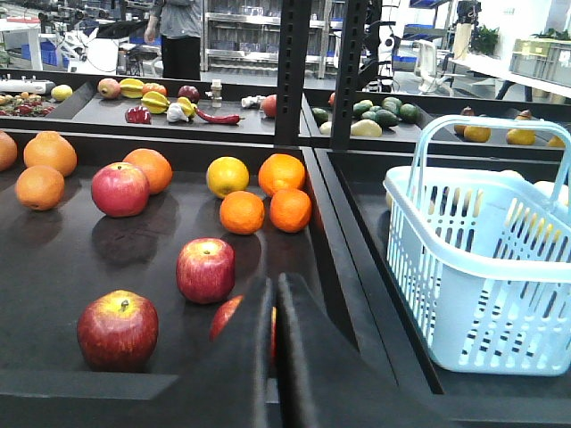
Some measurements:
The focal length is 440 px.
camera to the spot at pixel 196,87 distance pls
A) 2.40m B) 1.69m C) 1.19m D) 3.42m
B) 1.69m
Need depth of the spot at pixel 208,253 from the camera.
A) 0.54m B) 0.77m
A) 0.54m
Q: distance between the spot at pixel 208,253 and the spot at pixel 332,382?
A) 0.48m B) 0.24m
A) 0.48m
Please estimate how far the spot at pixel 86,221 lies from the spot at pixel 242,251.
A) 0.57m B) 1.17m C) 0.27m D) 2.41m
C) 0.27m
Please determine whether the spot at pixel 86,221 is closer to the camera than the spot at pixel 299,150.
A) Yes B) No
A) Yes
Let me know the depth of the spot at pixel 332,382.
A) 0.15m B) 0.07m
B) 0.07m
